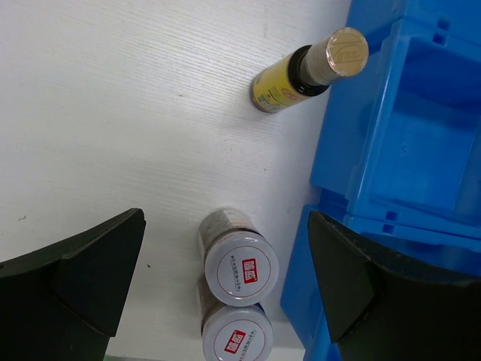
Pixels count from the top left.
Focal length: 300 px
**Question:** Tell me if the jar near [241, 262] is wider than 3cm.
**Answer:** Yes.

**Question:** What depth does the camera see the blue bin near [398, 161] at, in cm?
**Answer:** It's roughly 35.4cm from the lens.

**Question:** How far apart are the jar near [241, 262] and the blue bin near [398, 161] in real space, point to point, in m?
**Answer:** roughly 0.243m

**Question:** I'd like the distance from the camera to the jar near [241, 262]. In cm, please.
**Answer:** 23.5cm or so.

